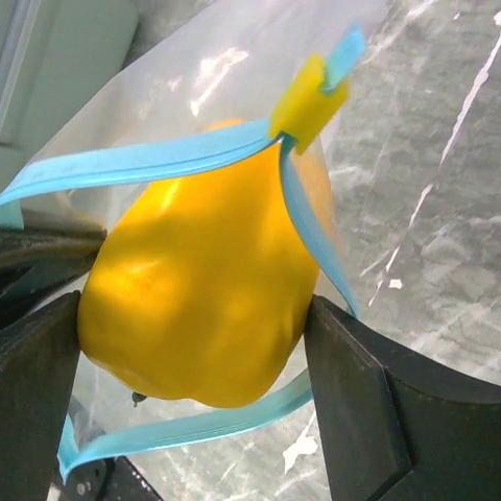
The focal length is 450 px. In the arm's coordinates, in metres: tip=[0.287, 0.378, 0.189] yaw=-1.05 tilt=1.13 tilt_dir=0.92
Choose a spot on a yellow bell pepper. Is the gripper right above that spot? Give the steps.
Yellow bell pepper: at (201, 292)
Where the gripper would land: (196, 305)
Error right in the image ≈ 0.017 m
Error up in the image ≈ 0.004 m
Image right, in the arm's axes = (cos(yaw), sin(yaw)) = (cos(-1.05), sin(-1.05)) = (0.498, -0.867)
Image up, in the arm's axes = (-sin(yaw), cos(yaw)) = (0.867, 0.498)
Move = error right · image right + error up · image up = 0.017 · (0.498, -0.867) + 0.004 · (0.867, 0.498) = (0.012, -0.013) m
Goal = tip + move = (0.287, 0.378) + (0.012, -0.013) = (0.299, 0.365) m
Length of the move = √(0.012² + (-0.013)²) = 0.018 m
Lined up (within 0.02 m)? 0.018 < 0.02, so yes
